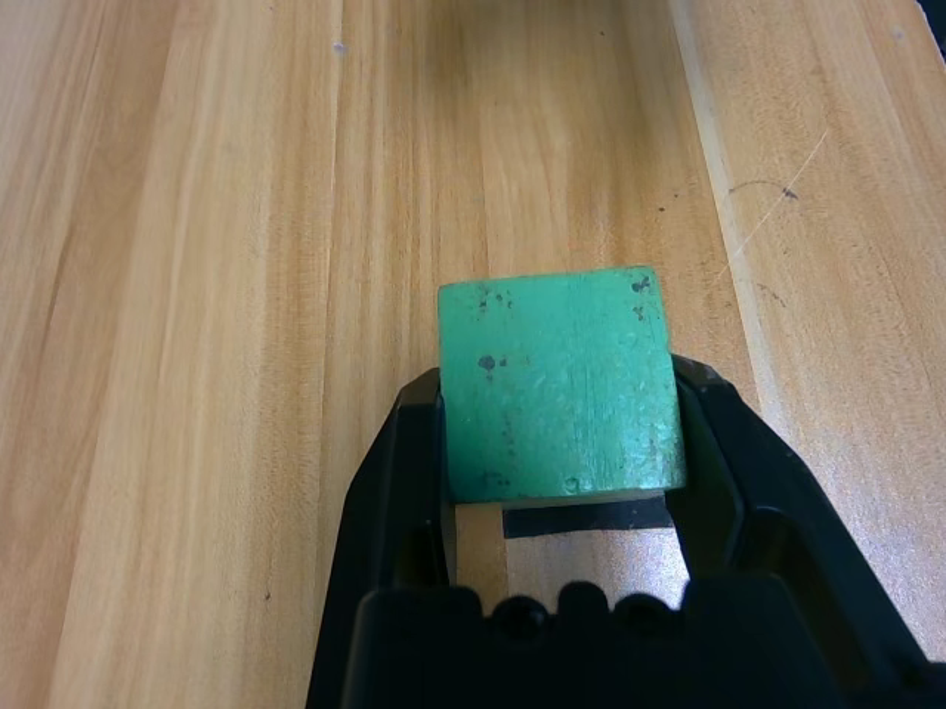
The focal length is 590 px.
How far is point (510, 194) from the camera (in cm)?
21.9
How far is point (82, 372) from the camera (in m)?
0.212
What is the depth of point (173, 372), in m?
0.208
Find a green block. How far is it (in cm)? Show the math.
Position in the image: (559, 390)
Endpoints: (443, 399), (673, 379)
Size in pixels = sqrt((673 - 443)^2 + (399 - 379)^2) = 231 px
True size: about 4.0 cm
Depth = focal length * true size / size in pixels = 590 * 4.0 / 231 = 10.2 cm
